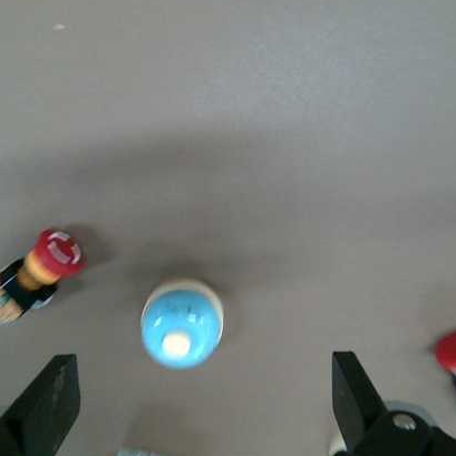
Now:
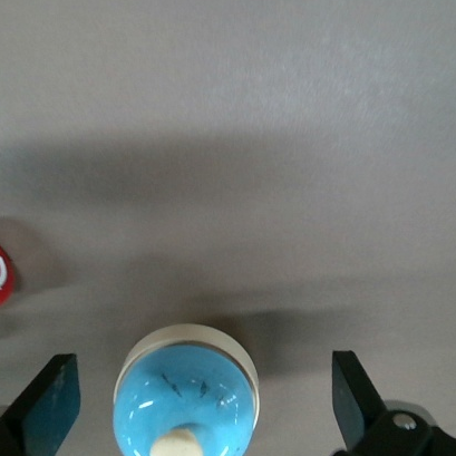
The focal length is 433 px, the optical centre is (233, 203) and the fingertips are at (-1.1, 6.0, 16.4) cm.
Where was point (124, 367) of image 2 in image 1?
[145, 305]
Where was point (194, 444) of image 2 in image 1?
[185, 339]
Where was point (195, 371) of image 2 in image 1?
[185, 303]
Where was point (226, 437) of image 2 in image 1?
[203, 337]
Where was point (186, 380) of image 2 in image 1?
[180, 308]
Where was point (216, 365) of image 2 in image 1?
[198, 300]
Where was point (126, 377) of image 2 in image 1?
[147, 310]
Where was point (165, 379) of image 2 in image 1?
[168, 308]
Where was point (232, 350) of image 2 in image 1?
[208, 293]
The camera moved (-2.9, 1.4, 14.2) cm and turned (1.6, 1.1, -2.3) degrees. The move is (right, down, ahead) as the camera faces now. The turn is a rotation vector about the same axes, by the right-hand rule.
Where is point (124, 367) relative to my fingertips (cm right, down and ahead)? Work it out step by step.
In image 1: (145, 305)
Lens distortion: small
With the camera's turn undone = (145, 305) rotated by (-1.6, -1.1, 2.3) degrees = (131, 314)
Parallax in y = 314 - 367 = -53 px
Pixels from centre = 314 - 203 = 111 px
Depth = (focal length × move down - pixels from centre × move ahead) / parallax = (433 × 1.4 - 111 × 14.2) / (-53) = (606.2 - 1576.2) / (-53) = -970 / (-53) = 18.3 cm
Right of the camera = (x - centre x) × depth / focal length = (124 - 233) × 18.3 / 433 = -4.6 cm
Down from the camera = (y - centre y) × depth / focal length = (367 - 203) × 18.3 / 433 = 6.9 cm
Offset = (right, down, depth) - fingertips = (-4.6, 6.9, 18.3) - (-1.1, 6.0, 16.4) = (-3.5, 0.9, 1.9) cm
Would the fingertips close on that exact spot? no
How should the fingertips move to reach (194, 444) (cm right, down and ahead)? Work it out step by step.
In image 1: (185, 339)
Lens distortion: small
With the camera's turn undone = (185, 339) rotated by (-1.6, -1.1, 2.3) degrees = (170, 351)
Parallax in y = 351 - 444 = -93 px
Pixels from centre = 351 - 203 = 148 px
Depth = (focal length × move down - pixels from centre × move ahead) / parallax = (433 × 1.4 - 148 × 14.2) / (-93) = (606.2 - 2101.6) / (-93) = -1495.4 / (-93) = 16.1 cm
Right of the camera = (x - centre x) × depth / focal length = (194 - 233) × 16.1 / 433 = -1.5 cm
Down from the camera = (y - centre y) × depth / focal length = (444 - 203) × 16.1 / 433 = 9.0 cm
Offset = (right, down, depth) - fingertips = (-1.5, 9.0, 16.1) - (-1.1, 6.0, 16.4) = (-0.4, 3.0, -0.3) cm
Would the fingertips close on that exact spot? no
